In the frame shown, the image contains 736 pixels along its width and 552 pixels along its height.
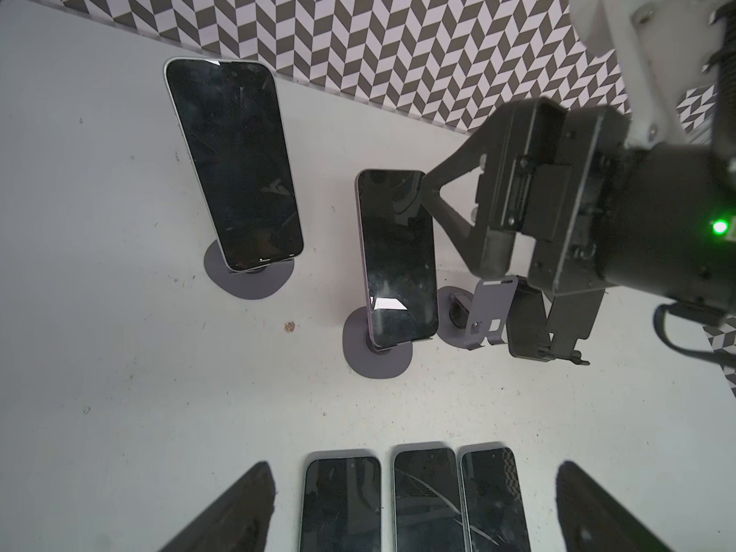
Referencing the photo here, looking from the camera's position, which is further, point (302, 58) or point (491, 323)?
point (302, 58)

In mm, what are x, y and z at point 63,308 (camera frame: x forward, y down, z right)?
(302, 29, -261)

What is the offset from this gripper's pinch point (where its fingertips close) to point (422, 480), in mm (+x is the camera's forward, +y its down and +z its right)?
(201, 133, 43)

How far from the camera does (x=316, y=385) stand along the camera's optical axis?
0.318 m

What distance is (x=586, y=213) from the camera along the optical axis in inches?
4.60

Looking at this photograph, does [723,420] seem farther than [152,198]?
Yes

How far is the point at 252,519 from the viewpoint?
3.12 inches

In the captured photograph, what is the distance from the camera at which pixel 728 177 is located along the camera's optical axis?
8.7 cm

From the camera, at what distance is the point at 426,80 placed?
54.2cm

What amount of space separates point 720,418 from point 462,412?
0.507 metres

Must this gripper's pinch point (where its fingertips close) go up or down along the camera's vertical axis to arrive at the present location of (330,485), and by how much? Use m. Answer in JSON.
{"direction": "down", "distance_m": 0.121}

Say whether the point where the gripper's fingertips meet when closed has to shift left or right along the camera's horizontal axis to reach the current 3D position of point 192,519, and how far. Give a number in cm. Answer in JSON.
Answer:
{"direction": "left", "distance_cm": 14.9}

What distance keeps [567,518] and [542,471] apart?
0.341m

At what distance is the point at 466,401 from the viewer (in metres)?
0.348

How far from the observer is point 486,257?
141mm

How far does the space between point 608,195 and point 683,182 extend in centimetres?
2.3

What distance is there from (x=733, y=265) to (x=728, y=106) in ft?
0.163

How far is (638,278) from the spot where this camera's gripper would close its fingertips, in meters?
0.115

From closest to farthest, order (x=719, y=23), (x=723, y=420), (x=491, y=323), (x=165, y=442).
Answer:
(x=719, y=23) → (x=165, y=442) → (x=491, y=323) → (x=723, y=420)

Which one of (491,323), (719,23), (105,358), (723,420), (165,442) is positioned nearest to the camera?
(719,23)

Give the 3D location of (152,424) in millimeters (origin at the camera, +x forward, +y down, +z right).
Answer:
(274, 118, -179)

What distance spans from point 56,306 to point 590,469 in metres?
0.586

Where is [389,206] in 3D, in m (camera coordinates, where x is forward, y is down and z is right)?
(0.283, -0.057, 0.023)

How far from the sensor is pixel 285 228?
1.026 ft

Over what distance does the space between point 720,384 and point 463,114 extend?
0.667 m

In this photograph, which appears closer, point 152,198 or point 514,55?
point 152,198

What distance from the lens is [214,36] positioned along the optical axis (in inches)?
20.00
